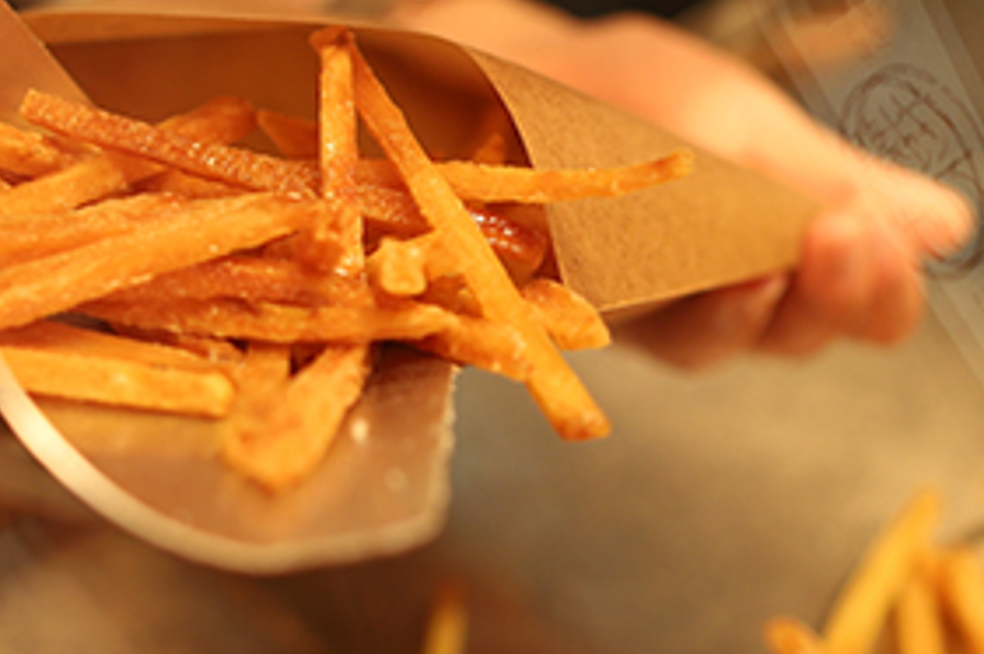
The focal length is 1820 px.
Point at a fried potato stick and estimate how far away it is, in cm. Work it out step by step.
Location: (474, 257)
Endpoints: (330, 33), (590, 438)
Span in pixels = √((590 - 330)² + (438 - 33)²) = 481 px
Physical span ≈ 9.0 cm
Distance = focal length · physical span / span in pixels = 1820 · 9.0 / 481 = 34.1 cm
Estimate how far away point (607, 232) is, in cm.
39.1
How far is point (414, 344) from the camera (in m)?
0.354
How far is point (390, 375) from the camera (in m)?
0.347
